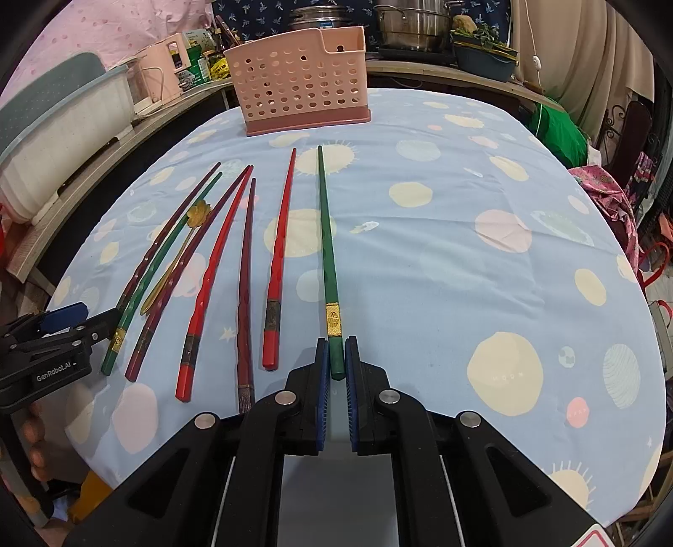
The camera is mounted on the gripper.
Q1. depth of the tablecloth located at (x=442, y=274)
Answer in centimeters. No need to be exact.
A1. 15cm

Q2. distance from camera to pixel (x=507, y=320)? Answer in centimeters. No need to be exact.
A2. 12cm

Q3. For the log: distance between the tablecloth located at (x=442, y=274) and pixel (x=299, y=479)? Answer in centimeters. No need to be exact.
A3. 13cm

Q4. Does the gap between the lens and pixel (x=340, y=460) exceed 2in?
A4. yes

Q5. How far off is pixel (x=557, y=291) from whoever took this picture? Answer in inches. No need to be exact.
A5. 5in

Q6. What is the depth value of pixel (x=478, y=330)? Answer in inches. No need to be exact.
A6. 5in

